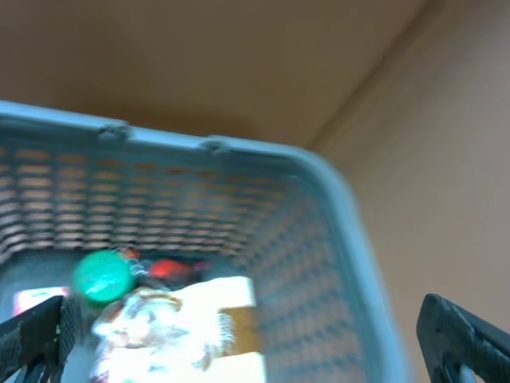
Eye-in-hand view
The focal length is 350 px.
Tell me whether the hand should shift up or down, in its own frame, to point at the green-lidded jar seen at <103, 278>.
The gripper should go down.
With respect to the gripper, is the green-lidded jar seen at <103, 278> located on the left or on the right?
Looks like left.
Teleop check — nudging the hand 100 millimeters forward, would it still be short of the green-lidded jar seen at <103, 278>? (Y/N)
Y
